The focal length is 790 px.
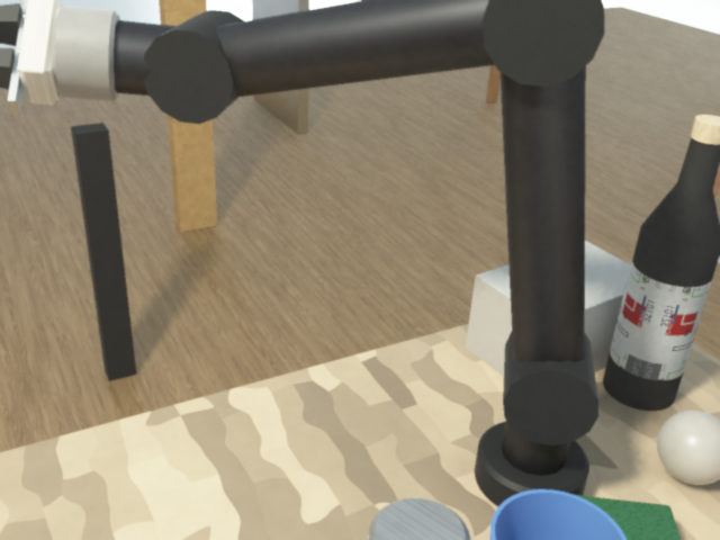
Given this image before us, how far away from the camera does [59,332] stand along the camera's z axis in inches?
80.59

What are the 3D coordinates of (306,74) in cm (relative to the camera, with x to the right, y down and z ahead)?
(-4.0, -14.7, 59.3)

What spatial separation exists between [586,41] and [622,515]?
38.2 centimetres

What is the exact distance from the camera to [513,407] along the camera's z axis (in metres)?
0.63

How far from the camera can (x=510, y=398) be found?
63.1cm

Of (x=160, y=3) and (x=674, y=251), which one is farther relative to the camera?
(x=160, y=3)

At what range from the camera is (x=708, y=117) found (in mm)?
710

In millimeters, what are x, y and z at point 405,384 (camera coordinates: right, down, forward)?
(49, 122, 839)

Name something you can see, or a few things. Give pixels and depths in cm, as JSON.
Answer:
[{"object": "ball", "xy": [691, 447], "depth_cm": 69.4}, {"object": "bottle", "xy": [668, 281], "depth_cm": 74.6}]

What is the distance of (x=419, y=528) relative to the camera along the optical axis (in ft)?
1.67

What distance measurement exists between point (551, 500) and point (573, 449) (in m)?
0.16

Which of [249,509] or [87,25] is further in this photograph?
[249,509]

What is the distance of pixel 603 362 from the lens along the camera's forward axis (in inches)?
34.36

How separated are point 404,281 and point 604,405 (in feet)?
5.07

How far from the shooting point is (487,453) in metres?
0.70

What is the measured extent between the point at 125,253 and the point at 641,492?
198.9 cm

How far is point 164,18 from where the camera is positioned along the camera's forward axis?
2.23m

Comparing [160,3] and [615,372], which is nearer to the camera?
[615,372]
